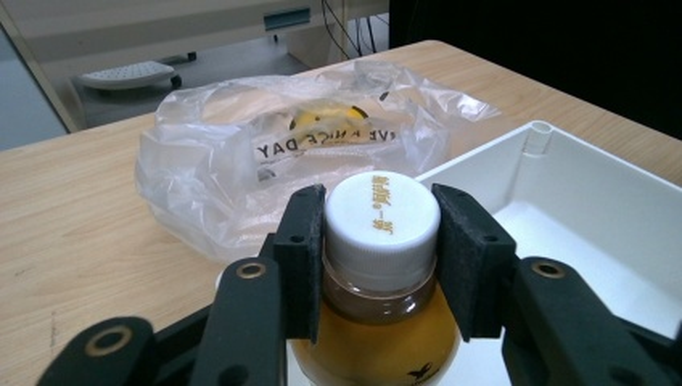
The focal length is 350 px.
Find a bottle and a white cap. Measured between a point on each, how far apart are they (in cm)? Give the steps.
Bottle: pixel (386, 343), depth ≈ 9.0 cm
White cap: pixel (382, 213), depth ≈ 9.1 cm
Gap across the image ≈ 3.3 cm
Depth gap = 9.1 − 9.0 = 0.1 cm
Distance = √(gap across the image² + depth gap²) = √(3.3² + 0.1²) = 3.3 cm
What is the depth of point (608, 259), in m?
0.287
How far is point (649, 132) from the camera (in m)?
0.444
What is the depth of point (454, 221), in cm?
8.5
